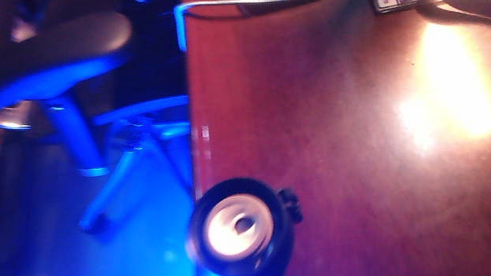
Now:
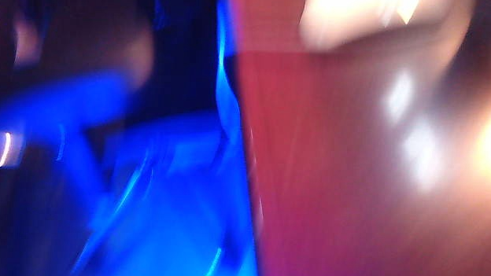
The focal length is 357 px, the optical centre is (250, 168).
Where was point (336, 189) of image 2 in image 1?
[261, 108]
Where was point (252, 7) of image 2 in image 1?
out of view
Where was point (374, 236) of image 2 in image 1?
[284, 137]
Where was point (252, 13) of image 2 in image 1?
out of view
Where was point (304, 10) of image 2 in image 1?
out of view
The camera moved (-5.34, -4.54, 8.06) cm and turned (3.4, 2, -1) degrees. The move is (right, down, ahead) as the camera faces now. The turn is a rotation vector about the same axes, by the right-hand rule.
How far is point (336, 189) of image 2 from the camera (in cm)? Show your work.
Same point in image 1: (261, 108)
Lens distortion: small
With the camera's turn undone = (261, 108) rotated by (-3.4, -2, 1) degrees = (249, 130)
Disparity in x = 249 - 336 = -87 px
Pixels from centre = 249 - 250 = -1 px
Depth = (focal length · move right - pixels from centre · move ahead) / disparity = (357 · (-5.34) - (-1) · 8.06) / (-87) = (-1906.38 - (-8.06)) / (-87) = -1898.32 / (-87) = 21.8 cm
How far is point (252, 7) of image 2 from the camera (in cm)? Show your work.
Same point in image 1: out of view, so can't triangulate
Estimated depth ≈ 31.4 cm
